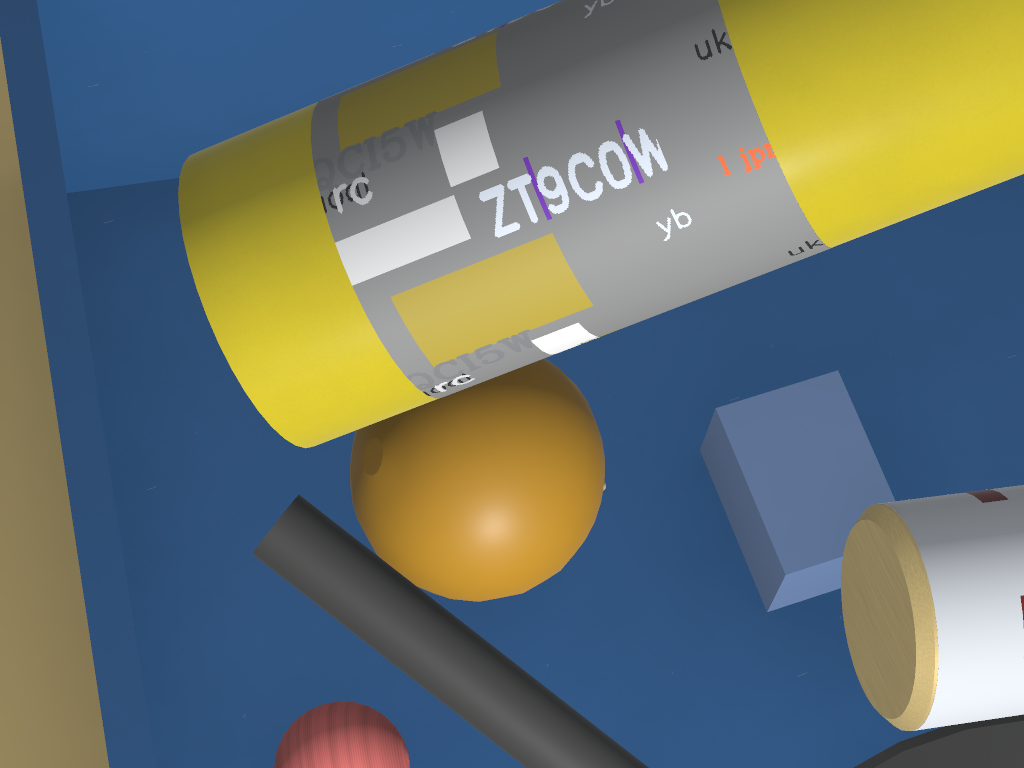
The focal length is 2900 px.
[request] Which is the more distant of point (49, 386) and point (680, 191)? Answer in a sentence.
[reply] Ranking point (49, 386) and point (680, 191) by depth, the farther comes out as point (49, 386).
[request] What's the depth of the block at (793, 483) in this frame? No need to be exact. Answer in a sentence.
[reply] The range from the camera to the block at (793, 483) is 35 inches.
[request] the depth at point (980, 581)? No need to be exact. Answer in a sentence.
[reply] The range from the camera to point (980, 581) is 32 inches.
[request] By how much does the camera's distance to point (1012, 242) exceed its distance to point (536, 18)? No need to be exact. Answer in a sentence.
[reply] The extra depth of point (1012, 242) over point (536, 18) is 8 inches.
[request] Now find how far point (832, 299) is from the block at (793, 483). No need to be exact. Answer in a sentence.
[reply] Measured in 3D, the distance from the block at (793, 483) to point (832, 299) is 4 inches.
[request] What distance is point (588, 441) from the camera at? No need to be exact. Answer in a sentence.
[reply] The depth of point (588, 441) is 33 inches.
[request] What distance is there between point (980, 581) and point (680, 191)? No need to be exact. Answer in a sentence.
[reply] Measured point to point, point (980, 581) and point (680, 191) are 6 inches apart.
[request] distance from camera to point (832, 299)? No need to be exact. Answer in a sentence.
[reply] Relative to the camera, point (832, 299) sits at a depth of 37 inches.
